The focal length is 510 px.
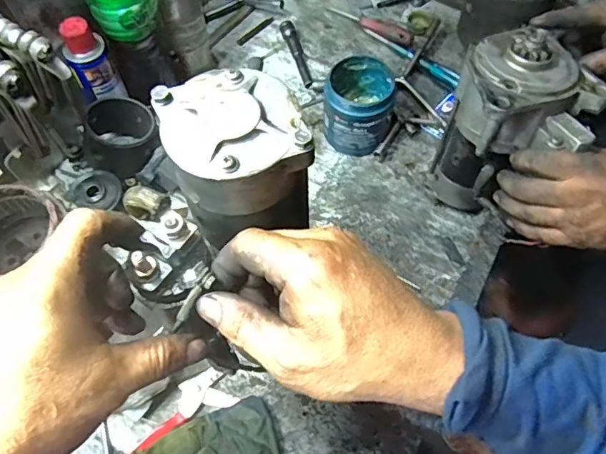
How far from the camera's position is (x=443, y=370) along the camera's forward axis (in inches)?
10.24

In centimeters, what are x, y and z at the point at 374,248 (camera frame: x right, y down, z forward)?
(9.0, 2.7, 64.1)

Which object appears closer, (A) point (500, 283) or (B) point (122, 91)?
(B) point (122, 91)

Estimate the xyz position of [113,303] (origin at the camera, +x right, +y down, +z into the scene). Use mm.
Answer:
(-115, 46, 309)

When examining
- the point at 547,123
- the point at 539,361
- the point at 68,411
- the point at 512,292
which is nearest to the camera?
the point at 68,411

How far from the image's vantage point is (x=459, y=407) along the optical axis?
0.807 feet

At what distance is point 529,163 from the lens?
18.81 inches

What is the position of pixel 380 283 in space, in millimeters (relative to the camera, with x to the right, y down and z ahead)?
(40, 30, 265)

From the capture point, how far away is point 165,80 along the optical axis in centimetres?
70.9

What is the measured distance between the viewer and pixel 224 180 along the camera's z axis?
10.67 inches

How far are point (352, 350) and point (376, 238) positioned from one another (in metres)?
0.405

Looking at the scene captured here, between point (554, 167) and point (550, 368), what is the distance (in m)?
0.252

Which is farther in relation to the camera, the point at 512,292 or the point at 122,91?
the point at 512,292

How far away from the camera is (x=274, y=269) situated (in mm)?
260

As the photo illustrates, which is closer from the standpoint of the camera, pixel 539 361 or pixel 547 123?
pixel 539 361

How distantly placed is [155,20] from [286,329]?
512 millimetres

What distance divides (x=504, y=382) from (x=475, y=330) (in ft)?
0.095

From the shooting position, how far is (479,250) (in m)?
0.641

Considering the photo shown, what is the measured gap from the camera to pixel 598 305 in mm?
737

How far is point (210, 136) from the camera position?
0.278m

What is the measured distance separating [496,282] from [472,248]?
0.954 meters

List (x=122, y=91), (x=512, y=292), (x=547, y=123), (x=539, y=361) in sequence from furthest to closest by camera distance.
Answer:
(x=512, y=292), (x=122, y=91), (x=547, y=123), (x=539, y=361)

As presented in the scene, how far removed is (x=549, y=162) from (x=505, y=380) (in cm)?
27.7
